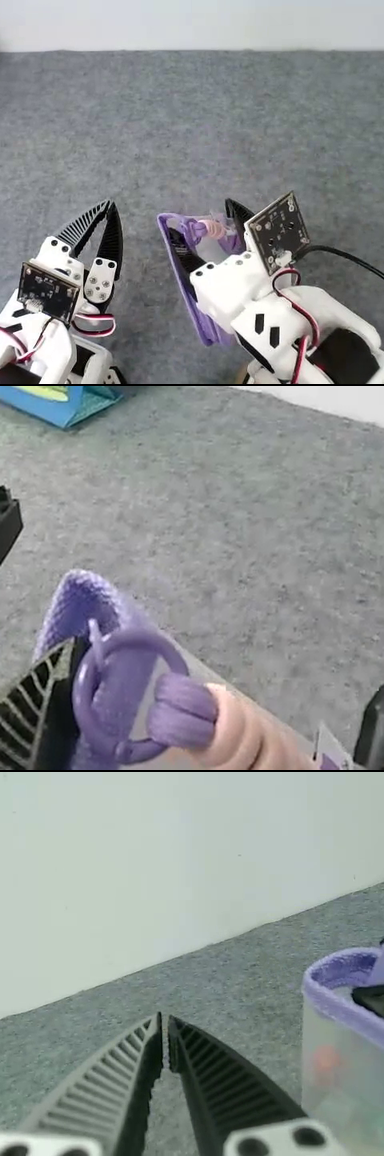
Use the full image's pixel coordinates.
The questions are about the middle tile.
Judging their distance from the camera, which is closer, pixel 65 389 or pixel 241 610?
pixel 241 610

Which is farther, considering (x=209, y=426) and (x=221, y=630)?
(x=209, y=426)

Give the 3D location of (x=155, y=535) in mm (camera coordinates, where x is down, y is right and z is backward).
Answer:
(-36, -31, -489)

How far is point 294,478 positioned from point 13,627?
274mm

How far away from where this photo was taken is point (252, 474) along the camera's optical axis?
528 millimetres

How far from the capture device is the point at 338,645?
1.366ft

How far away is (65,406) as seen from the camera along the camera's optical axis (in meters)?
0.590

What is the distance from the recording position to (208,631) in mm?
426

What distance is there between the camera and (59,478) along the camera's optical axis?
544 mm

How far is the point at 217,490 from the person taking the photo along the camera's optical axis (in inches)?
20.43

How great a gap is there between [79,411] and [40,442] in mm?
55

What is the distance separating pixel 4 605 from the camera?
16.71 inches

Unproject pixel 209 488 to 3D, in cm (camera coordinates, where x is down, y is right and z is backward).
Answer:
(-8.0, 1.6, -52.1)

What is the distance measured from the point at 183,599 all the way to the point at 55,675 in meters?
0.330

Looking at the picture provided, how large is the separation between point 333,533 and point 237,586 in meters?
0.093

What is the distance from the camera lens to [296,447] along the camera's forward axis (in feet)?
1.788
